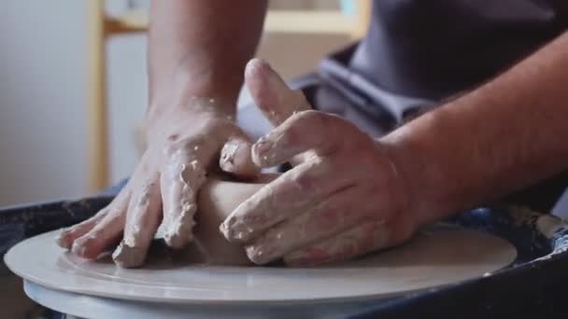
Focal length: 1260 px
Not the pixel distance, the real one: how far is the round white disc seen at column 270, row 283 from the lump of wet clay seen at column 216, row 214?
(1) 0.165 meters (2) 0.091 meters
2
How big is the round white disc seen at column 270, row 283 along its longest side?
(1) 0.627 meters (2) 0.337 meters
2
Give me the range from the camera to the round white disc seen at column 270, row 283.
(1) 0.399 meters (2) 0.833 meters
2
